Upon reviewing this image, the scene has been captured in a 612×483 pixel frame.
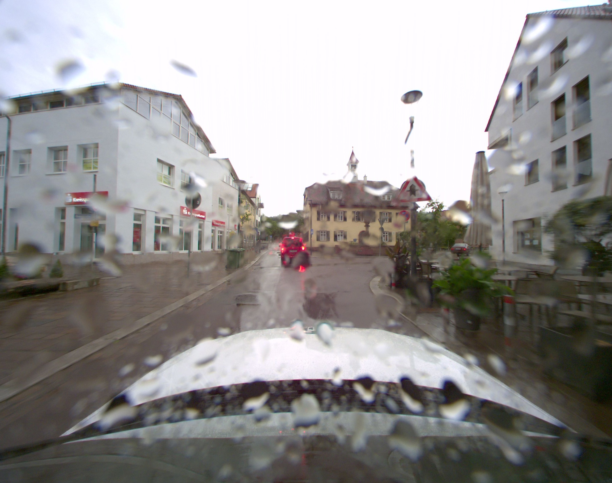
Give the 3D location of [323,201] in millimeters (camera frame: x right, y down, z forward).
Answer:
(2012, -5945, 35292)

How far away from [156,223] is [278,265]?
8.75 meters

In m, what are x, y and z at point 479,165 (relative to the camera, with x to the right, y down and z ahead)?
(3.62, -1.57, 4.89)

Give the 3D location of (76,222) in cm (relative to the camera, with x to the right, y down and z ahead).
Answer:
(-1321, -95, 1293)

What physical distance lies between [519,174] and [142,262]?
83.8 ft

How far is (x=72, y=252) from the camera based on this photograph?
12802mm

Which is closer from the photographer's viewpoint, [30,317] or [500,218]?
[30,317]

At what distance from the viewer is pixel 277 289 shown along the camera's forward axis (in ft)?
23.7

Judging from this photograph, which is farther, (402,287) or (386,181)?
(402,287)

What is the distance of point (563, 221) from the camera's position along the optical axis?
91.1 inches

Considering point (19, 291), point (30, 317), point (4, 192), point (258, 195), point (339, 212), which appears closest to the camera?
point (30, 317)

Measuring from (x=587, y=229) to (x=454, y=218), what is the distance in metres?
3.01

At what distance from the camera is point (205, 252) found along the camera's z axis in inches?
774

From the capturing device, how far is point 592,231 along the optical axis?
2.33m

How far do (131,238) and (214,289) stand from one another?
9.37 meters

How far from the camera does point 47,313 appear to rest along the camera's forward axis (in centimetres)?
456

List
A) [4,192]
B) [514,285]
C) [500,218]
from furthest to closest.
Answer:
[500,218]
[4,192]
[514,285]

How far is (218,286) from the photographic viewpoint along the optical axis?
7731 millimetres

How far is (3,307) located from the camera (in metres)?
5.21

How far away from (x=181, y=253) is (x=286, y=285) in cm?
1251

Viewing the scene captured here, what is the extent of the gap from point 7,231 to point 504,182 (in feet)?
110

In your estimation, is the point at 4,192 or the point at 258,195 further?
the point at 258,195

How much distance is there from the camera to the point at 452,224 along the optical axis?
17.2 ft
